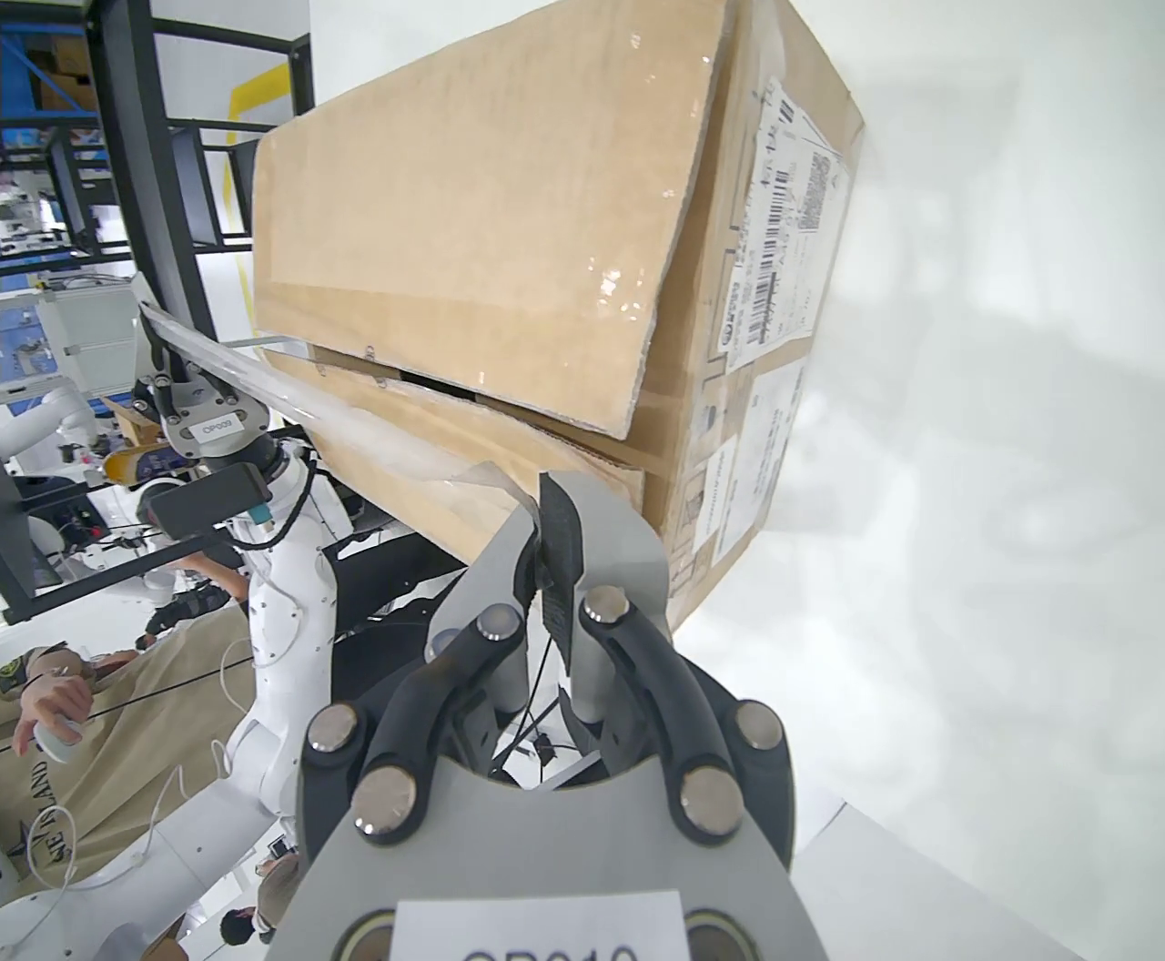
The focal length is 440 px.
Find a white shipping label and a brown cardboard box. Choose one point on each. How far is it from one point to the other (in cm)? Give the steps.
White shipping label: pixel (766, 429), depth ≈ 22.2 cm
Brown cardboard box: pixel (754, 245), depth ≈ 13.6 cm
Difference in the image plane ≈ 6.5 cm
Depth difference = 22.2 - 13.6 = 8.6 cm
Distance = sqrt(difference in the image plane^2 + depth difference^2) = sqrt(6.5^2 + 8.6^2) = 10.8 cm
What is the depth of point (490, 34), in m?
0.128
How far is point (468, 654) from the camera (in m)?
0.079
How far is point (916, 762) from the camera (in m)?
0.293
